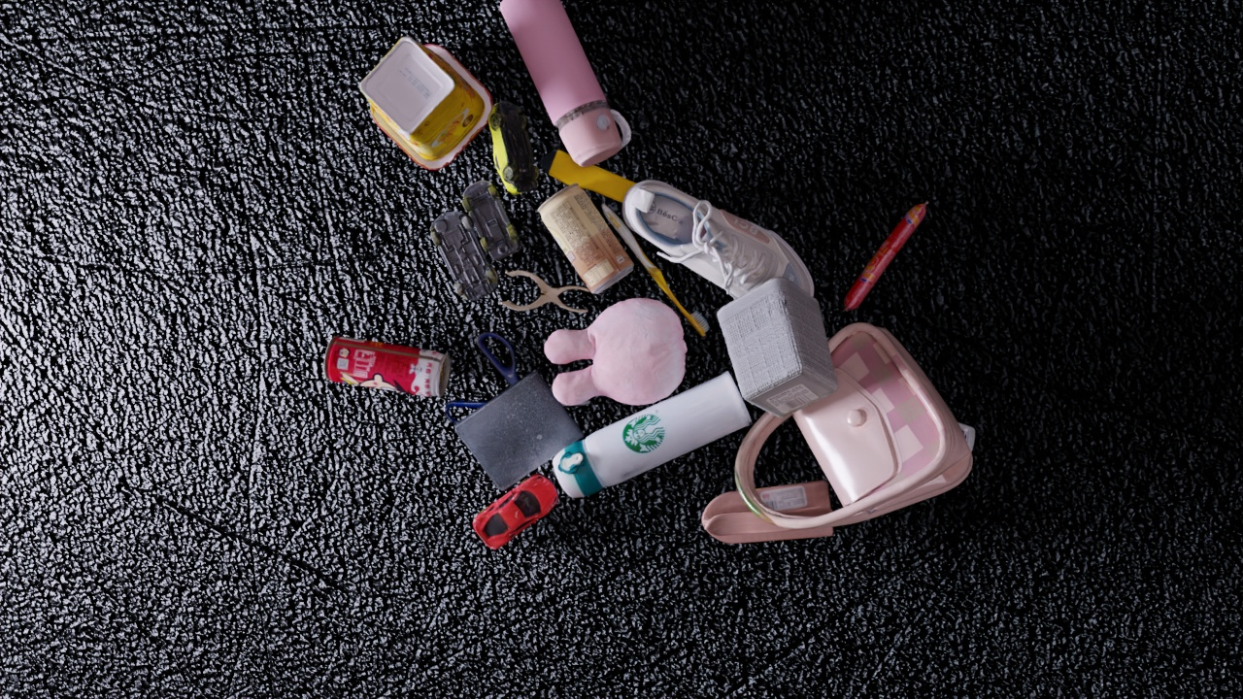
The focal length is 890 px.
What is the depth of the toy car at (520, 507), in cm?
104.1
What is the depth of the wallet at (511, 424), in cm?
103.2
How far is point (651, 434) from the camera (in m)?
0.970
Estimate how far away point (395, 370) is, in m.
0.998
